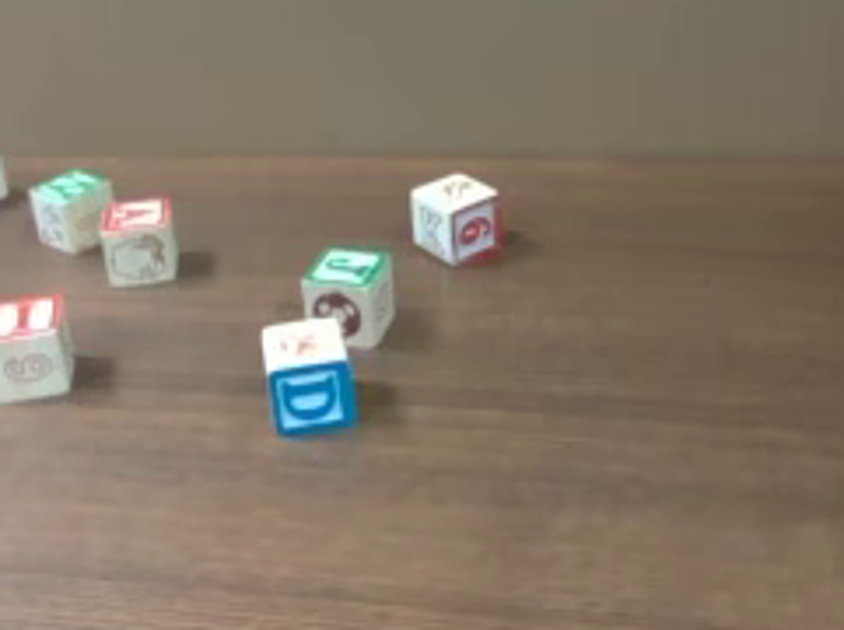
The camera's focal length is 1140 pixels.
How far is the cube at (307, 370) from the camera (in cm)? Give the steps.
True span ~ 3.9 cm
Endpoints: (299, 324), (318, 427)
Span in pixels = sqrt((318 - 299)**2 + (427 - 324)**2) = 105 px
Depth = focal length * true span / span in pixels = 1140 * 3.9 / 105 = 42.3 cm
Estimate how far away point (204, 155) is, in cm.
66.6
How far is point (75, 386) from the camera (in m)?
0.46
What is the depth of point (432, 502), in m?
0.38
